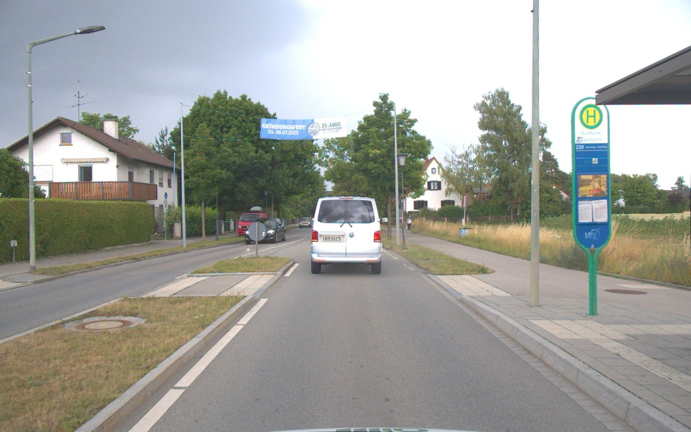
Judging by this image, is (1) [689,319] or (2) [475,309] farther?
(2) [475,309]

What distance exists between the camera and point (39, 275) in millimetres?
15963

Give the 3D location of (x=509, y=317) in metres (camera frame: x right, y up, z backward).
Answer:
(2.14, -1.36, -7.87)

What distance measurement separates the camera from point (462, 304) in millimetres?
10075

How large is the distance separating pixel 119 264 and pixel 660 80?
61.5 ft

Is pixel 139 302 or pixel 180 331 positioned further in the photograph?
pixel 139 302

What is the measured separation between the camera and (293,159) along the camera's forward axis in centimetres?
5764

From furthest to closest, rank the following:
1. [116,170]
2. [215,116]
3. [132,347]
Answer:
1. [215,116]
2. [116,170]
3. [132,347]

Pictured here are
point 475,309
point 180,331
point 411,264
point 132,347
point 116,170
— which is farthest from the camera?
point 116,170

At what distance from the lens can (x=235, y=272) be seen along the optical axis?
48.9ft

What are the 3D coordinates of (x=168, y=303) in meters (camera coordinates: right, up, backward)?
(-3.10, -1.47, -9.86)

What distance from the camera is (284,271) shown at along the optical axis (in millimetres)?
15272

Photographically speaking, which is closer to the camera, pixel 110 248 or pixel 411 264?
pixel 411 264

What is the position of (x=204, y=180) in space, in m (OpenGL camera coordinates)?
(-8.11, 1.68, -32.20)

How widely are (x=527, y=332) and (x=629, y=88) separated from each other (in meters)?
2.99

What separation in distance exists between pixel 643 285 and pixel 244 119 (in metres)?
46.8

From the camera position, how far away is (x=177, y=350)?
20.2 ft

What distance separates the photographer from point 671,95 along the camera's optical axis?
5891 millimetres

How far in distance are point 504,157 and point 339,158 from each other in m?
38.9

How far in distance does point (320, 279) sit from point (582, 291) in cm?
597

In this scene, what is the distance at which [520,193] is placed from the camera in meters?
75.9

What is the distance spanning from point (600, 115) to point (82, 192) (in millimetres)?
40319

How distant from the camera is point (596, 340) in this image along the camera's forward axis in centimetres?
641
